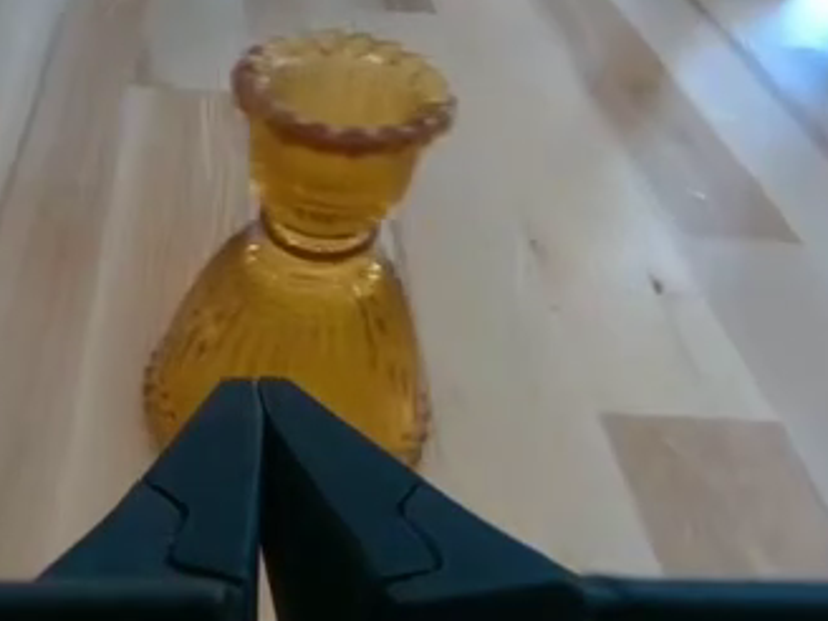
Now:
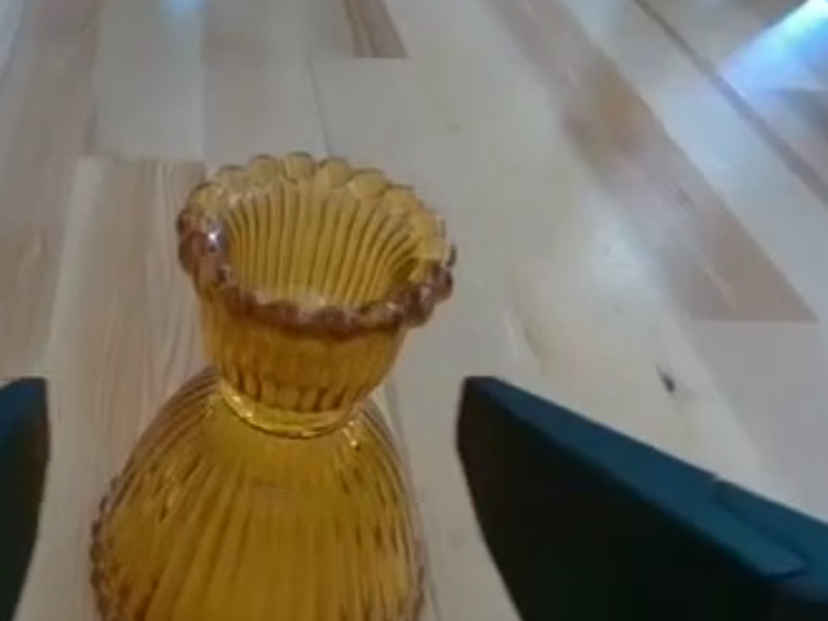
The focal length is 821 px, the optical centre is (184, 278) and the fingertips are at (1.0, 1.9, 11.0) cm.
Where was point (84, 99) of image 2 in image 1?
[136, 40]
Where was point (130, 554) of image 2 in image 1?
[176, 384]
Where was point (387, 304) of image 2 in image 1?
[401, 127]
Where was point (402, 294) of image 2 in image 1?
[413, 121]
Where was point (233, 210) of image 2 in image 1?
[277, 70]
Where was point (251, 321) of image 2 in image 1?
[291, 140]
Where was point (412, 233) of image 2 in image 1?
[422, 86]
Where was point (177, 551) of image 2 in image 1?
[219, 373]
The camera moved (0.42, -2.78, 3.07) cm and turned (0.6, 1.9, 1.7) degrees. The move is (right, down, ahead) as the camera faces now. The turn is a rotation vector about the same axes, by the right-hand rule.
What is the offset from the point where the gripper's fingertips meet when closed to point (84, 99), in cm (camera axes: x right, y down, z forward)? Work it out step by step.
In image 1: (136, 40)
Lens distortion: small
Corrected for the turn = (136, 40) rotated by (-0.6, -1.9, -1.7) degrees = (102, 51)
Shift in y = 51 - 99 = -48 px
Pixels from centre = 51 - 278 = -227 px
Depth = (focal length * move down - pixels from centre * move ahead) / shift = (821 * (-2.78) - (-227) * 3.07) / (-48) = (-2282.38 - (-696.89)) / (-48) = -1585.49 / (-48) = 33.0 cm
Right of the camera = (x - centre x) * depth / focal length = (84 - 184) * 33.0 / 821 = -4.0 cm
Down from the camera = (y - centre y) * depth / focal length = (99 - 278) * 33.0 / 821 = -7.2 cm
From the fingertips = (right, down, depth) - fingertips = (-4.0, -7.2, 33.0) - (1.0, 1.9, 11.0) = (-5.0, -9.1, 22.0) cm
Between the fingers? no
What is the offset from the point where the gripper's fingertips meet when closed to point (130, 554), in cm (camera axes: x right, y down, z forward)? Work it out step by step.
In image 1: (176, 384)
Lens distortion: small
Corrected for the turn = (176, 384) rotated by (-0.6, -1.9, -1.7) degrees = (152, 393)
Shift in y = 393 - 554 = -161 px
Pixels from centre = 393 - 278 = 115 px
Depth = (focal length * move down - pixels from centre * move ahead) / shift = (821 * (-2.78) - 115 * 3.07) / (-161) = (-2282.38 - 353.05) / (-161) = -2635.43 / (-161) = 16.4 cm
Right of the camera = (x - centre x) * depth / focal length = (130 - 184) * 16.4 / 821 = -1.1 cm
Down from the camera = (y - centre y) * depth / focal length = (554 - 278) * 16.4 / 821 = 5.5 cm
From the fingertips = (right, down, depth) - fingertips = (-1.1, 5.5, 16.4) - (1.0, 1.9, 11.0) = (-2.1, 3.6, 5.4) cm
Between the fingers? no
